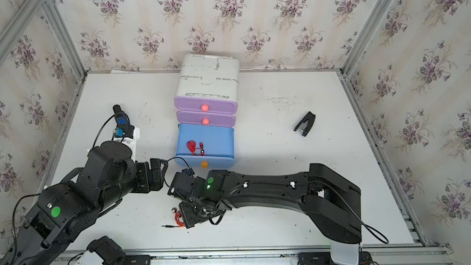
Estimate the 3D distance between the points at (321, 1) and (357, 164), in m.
0.598
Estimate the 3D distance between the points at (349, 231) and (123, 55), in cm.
103.1
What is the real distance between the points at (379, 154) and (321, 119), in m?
0.231
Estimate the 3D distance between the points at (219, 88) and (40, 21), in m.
0.681
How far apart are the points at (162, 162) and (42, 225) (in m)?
0.265
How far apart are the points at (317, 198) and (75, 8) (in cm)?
101.0
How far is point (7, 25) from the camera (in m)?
0.801
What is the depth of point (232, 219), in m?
0.840
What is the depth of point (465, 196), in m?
0.732
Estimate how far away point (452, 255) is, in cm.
76.6
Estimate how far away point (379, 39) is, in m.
1.067
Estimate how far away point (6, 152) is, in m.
0.812
